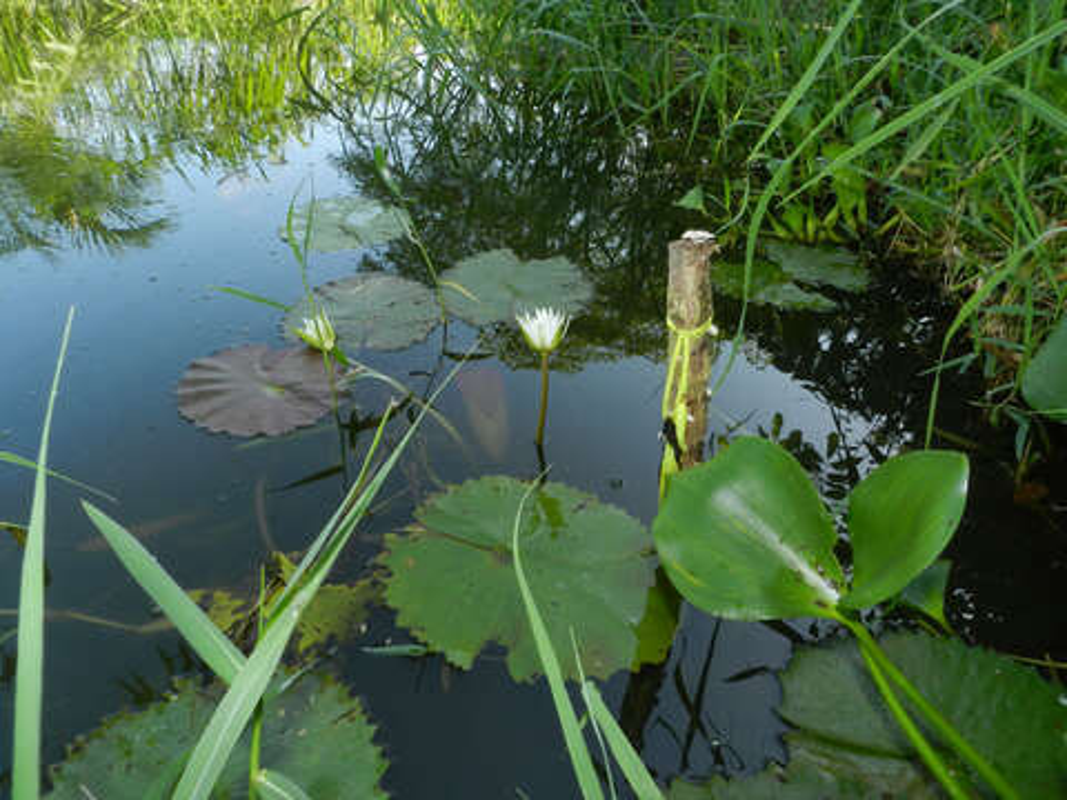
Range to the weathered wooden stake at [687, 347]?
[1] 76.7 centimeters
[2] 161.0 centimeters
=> [1]
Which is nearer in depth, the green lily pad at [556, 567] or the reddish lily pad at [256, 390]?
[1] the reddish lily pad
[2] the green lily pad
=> [2]
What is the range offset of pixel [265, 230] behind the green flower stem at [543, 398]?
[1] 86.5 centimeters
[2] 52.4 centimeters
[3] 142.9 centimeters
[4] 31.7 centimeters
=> [2]
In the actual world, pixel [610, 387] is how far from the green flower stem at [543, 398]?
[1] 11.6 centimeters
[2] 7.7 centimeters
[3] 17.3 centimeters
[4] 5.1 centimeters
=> [3]
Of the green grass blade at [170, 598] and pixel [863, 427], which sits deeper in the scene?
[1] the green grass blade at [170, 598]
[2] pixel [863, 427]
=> [2]
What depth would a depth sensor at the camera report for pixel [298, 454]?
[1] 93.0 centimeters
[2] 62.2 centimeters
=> [1]
